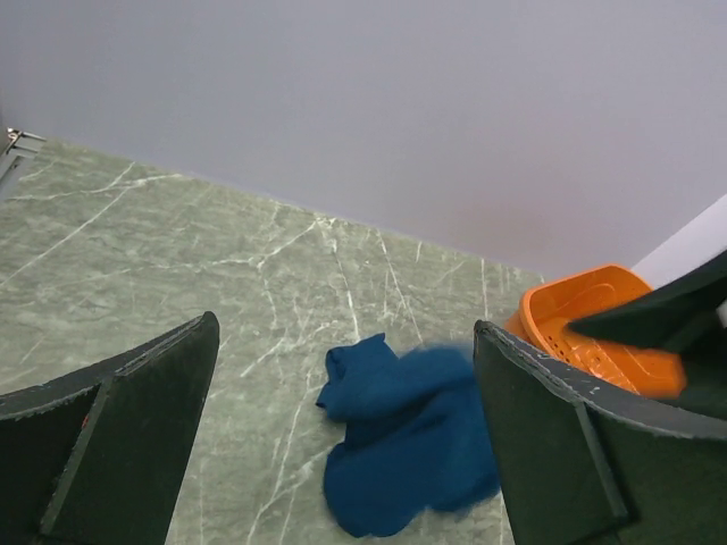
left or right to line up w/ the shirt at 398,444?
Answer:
Right.
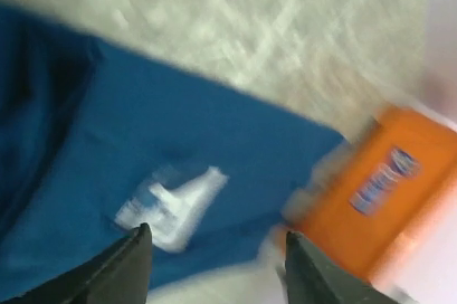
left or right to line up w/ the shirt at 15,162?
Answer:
Left.
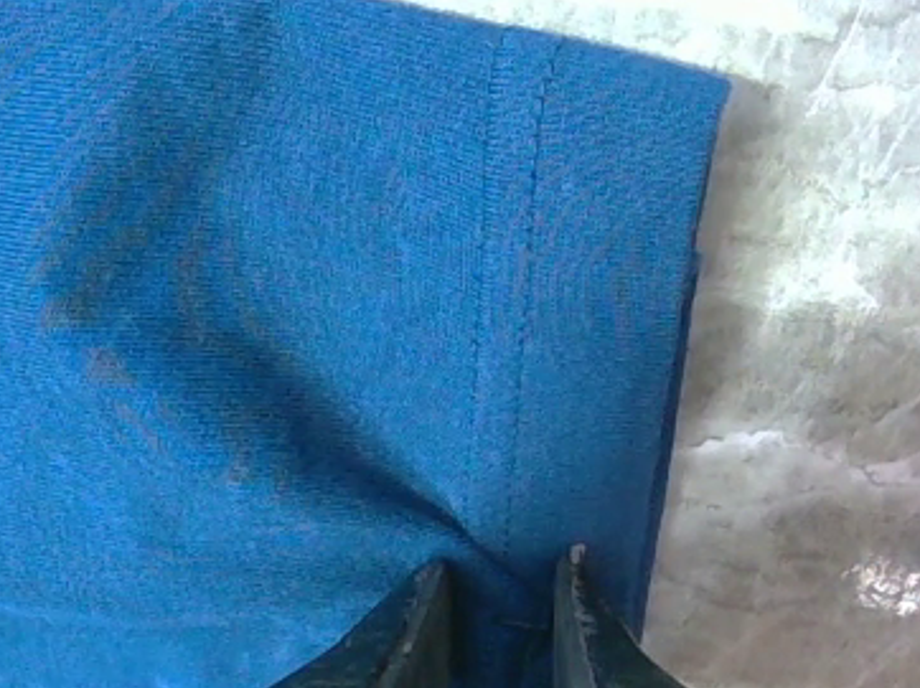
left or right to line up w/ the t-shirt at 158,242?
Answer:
Left.
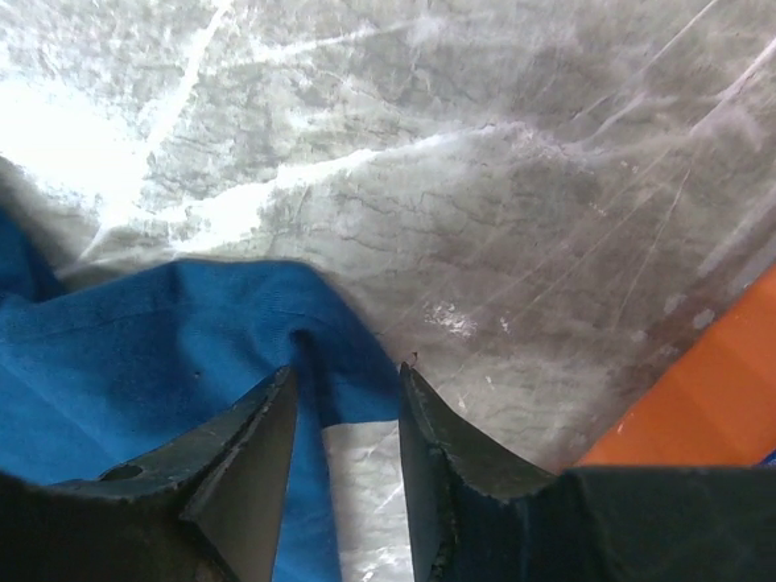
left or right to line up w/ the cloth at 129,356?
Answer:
Left.
